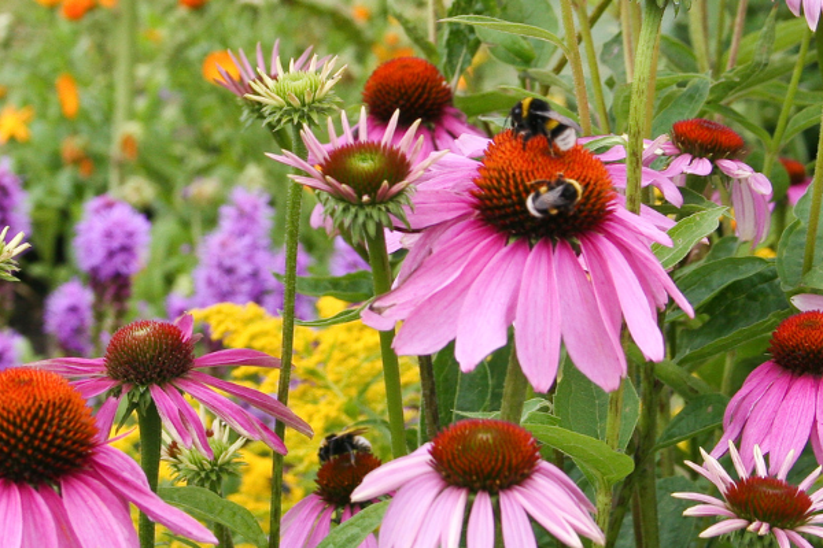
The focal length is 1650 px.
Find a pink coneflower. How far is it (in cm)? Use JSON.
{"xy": [532, 247], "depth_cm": 42.3}
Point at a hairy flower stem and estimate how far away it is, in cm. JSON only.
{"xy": [386, 344], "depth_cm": 47.1}
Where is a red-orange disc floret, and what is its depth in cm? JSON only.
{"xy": [19, 428], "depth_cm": 41.1}
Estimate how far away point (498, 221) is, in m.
0.426
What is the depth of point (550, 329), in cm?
40.2
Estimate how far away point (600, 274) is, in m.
0.413
